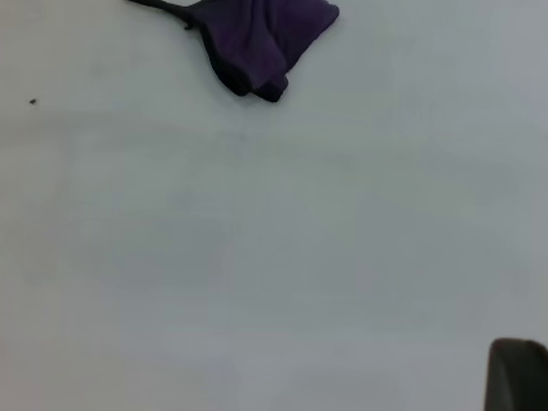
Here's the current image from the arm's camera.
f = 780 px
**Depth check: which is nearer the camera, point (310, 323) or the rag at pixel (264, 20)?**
Point (310, 323)

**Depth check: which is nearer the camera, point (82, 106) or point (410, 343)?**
Point (410, 343)

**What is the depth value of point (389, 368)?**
472 millimeters

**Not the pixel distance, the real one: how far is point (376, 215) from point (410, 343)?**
89 millimeters

